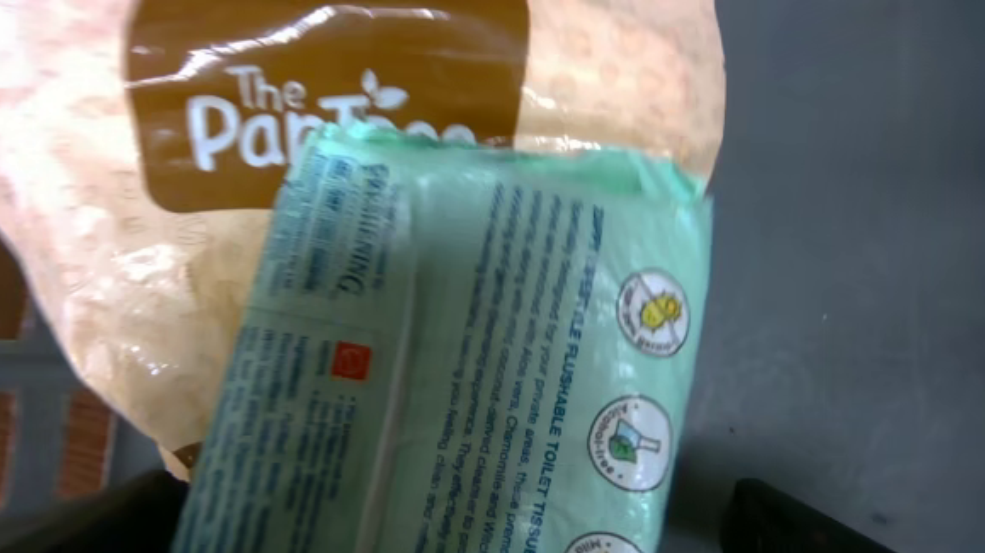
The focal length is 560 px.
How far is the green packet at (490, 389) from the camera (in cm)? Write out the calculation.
Physical span ≈ 6.6 cm
Endpoints: (230, 364), (683, 408)
Apparent span = √((683 - 230)² + (408 - 364)²) = 455 px
Depth = focal length × physical span / apparent span = 560 × 6.6 / 455 = 8.1 cm
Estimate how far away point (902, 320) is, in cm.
10.8
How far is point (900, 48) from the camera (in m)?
0.11
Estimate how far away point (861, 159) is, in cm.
11.2
